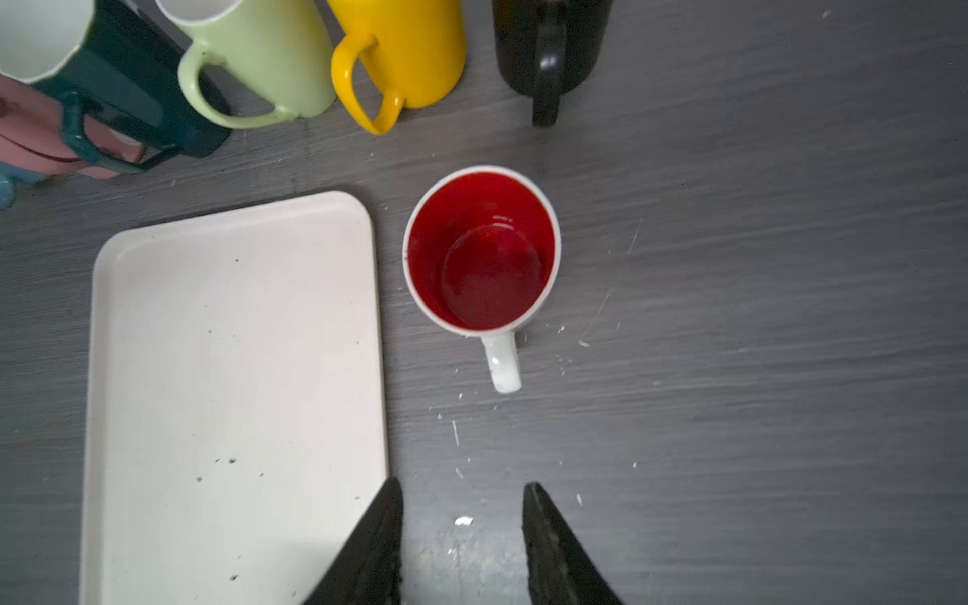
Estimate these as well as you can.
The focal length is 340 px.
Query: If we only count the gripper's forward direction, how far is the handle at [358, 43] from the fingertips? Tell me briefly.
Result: I'd say 7.2 inches.
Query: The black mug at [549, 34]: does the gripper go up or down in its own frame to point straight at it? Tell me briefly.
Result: Move the gripper up.
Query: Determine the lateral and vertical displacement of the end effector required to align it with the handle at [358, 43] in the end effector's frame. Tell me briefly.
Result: It's 2.3 inches to the left and 5.0 inches up.
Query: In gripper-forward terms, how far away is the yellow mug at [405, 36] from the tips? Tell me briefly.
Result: Estimated 7.6 inches.
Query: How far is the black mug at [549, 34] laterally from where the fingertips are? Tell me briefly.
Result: 2.0 inches to the right, roughly.
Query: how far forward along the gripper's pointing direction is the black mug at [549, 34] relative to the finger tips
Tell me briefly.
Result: 6.6 inches along the approach axis.
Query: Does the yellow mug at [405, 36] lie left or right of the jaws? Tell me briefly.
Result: Left, I think.
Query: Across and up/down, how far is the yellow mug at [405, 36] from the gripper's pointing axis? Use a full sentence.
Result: Move the gripper 1.2 inches to the left and 5.2 inches up.
